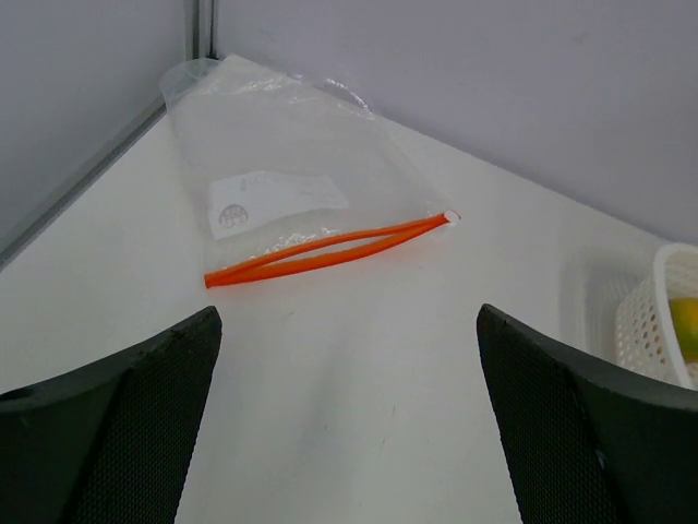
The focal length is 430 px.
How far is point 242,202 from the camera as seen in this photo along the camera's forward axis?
0.37 meters

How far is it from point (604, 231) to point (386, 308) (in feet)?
1.15

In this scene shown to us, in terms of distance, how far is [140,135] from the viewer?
0.43 m

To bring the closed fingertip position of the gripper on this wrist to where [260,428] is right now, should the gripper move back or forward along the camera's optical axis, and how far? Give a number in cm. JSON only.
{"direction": "forward", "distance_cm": 15.0}

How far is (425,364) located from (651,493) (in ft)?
1.00

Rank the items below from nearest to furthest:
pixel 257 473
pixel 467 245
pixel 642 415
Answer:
pixel 642 415
pixel 257 473
pixel 467 245

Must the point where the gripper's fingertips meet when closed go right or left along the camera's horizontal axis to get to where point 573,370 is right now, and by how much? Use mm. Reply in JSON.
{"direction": "right", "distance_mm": 49}

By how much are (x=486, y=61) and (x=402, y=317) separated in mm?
316

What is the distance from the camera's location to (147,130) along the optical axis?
0.43m

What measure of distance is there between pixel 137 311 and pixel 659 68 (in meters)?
0.56

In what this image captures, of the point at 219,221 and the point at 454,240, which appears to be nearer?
the point at 219,221

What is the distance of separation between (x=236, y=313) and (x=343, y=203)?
5.93 inches

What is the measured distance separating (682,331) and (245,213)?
42.6cm

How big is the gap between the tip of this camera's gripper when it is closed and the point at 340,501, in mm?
198

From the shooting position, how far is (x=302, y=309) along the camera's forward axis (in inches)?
14.33

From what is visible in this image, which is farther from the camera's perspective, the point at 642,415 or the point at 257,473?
the point at 257,473

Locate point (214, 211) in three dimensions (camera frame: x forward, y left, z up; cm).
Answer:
(35.9, 11.7, 4.6)

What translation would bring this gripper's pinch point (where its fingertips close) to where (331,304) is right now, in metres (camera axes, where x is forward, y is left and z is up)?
(0.225, 0.017, -0.016)

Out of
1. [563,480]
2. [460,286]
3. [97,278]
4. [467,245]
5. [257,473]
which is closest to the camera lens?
[563,480]

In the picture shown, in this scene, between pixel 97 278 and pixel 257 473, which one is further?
pixel 97 278

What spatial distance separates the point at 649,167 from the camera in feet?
1.72

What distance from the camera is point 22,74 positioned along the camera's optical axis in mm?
328

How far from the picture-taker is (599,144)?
52.0cm

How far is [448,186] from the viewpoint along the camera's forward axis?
517 mm

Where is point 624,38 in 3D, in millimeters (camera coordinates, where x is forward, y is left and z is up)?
(433, -279, 233)

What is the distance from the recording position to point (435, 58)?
499 mm

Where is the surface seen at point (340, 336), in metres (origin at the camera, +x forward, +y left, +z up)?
(0.359, 0.010, -0.060)
